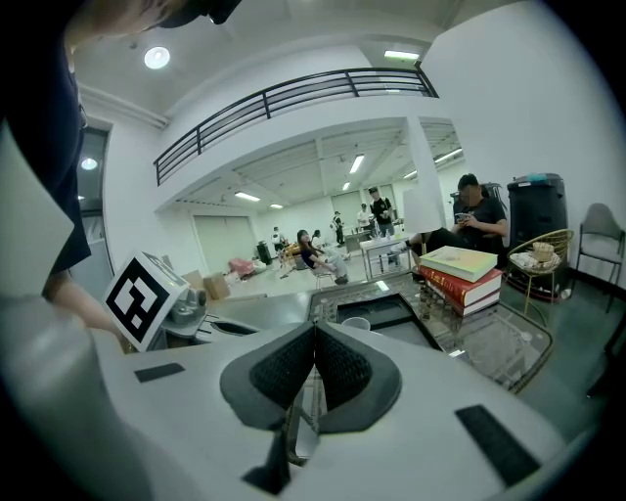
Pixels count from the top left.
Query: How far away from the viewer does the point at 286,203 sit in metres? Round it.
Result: 4.8 m
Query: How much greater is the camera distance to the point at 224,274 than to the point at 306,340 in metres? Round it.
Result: 4.1 m
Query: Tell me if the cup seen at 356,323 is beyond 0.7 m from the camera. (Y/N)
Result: N
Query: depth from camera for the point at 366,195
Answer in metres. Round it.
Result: 4.6 m
